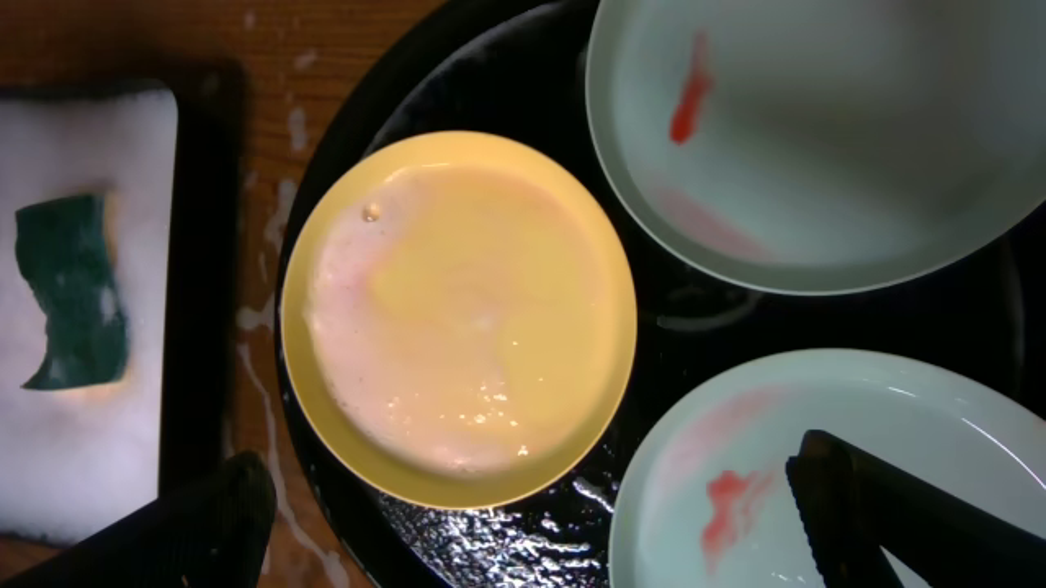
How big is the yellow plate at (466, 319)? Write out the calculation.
True span ≈ 18.3 cm
Edge pixels: (459, 133), (459, 507)
Apparent span = 507 - 133 = 374 px
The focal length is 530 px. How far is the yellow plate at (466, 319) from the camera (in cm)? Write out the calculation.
Distance from the camera = focal length * true span / apparent span = 530 * 18.3 / 374 = 25.9 cm
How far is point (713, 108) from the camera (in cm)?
23.4
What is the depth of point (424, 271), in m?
0.279
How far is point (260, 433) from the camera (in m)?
0.313
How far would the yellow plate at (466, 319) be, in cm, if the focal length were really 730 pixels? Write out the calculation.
Distance from the camera = focal length * true span / apparent span = 730 * 18.3 / 374 = 35.7 cm
